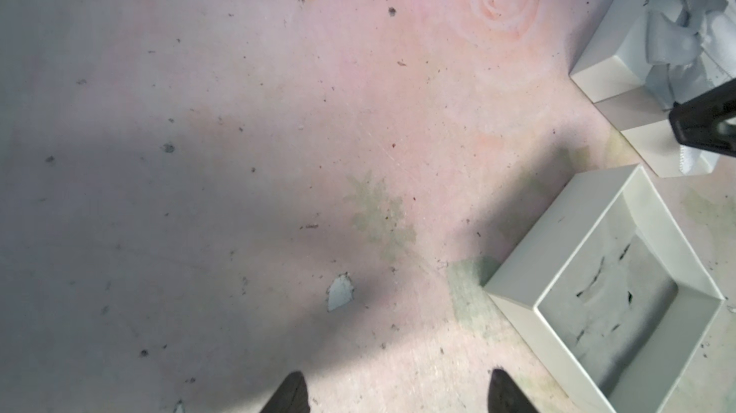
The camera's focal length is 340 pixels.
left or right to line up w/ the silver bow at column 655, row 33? Right
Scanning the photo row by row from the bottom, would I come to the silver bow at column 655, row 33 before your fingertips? No
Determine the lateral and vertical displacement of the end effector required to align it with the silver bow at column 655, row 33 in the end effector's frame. Right: 10.3 centimetres / up: 7.8 centimetres
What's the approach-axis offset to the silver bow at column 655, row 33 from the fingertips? 8.2 centimetres
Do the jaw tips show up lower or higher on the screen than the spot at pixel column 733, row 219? Lower
